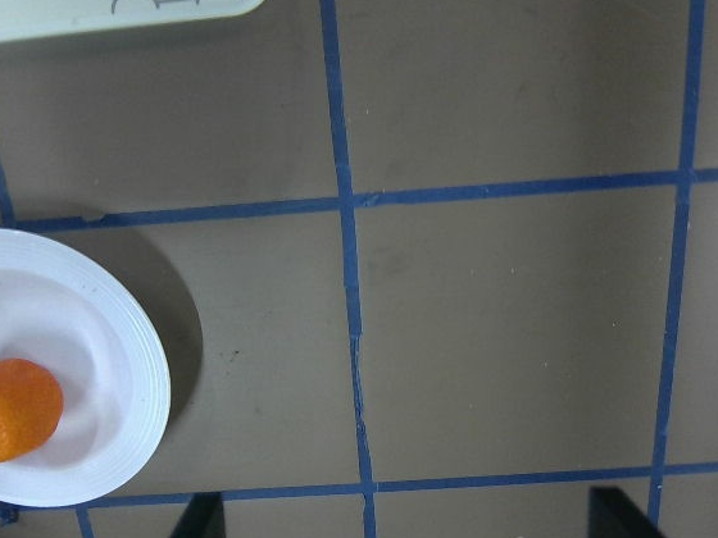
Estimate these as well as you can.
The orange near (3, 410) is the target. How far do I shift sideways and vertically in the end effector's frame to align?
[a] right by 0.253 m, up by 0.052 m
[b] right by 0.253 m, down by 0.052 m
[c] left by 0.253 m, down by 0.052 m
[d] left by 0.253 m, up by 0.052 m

[c] left by 0.253 m, down by 0.052 m

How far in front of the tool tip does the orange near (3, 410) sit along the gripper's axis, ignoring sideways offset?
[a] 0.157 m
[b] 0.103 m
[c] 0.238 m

[c] 0.238 m

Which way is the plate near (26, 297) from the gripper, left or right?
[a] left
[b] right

[a] left

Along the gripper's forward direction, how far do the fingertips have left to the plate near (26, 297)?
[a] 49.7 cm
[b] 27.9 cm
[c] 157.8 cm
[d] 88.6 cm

[b] 27.9 cm

